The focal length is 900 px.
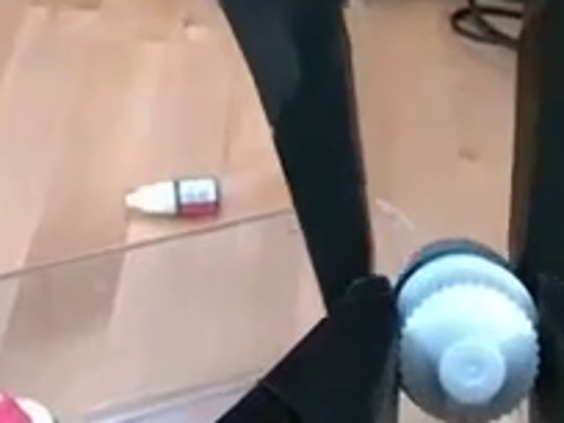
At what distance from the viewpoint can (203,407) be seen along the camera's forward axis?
43.7cm

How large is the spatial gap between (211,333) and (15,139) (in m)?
0.176

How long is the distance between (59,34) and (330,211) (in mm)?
505

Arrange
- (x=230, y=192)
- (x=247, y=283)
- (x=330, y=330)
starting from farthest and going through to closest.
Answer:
(x=230, y=192), (x=247, y=283), (x=330, y=330)

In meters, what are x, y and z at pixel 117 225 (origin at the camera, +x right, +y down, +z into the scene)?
(-0.088, 0.007, 0.505)

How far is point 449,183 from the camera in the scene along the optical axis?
53.2cm

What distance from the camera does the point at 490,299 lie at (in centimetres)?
9.4

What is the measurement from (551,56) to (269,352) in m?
0.347

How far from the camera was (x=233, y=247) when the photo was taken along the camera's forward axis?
0.498m

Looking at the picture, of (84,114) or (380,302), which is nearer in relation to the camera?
(380,302)

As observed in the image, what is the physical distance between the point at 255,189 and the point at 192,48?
13.0 cm

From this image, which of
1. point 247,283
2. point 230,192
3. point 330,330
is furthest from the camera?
point 230,192

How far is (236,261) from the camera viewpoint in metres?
0.491

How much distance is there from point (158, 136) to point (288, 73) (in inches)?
16.79

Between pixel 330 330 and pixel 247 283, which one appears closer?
pixel 330 330

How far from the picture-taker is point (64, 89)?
22.42 inches

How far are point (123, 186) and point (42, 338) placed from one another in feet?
0.341

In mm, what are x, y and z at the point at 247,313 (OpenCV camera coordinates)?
(-16, 52, 471)

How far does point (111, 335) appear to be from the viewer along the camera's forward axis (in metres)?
0.459

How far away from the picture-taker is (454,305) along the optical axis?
93mm

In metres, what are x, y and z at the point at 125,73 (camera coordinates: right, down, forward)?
(-0.098, -0.089, 0.582)

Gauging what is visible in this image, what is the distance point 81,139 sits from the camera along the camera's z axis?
54.2 centimetres
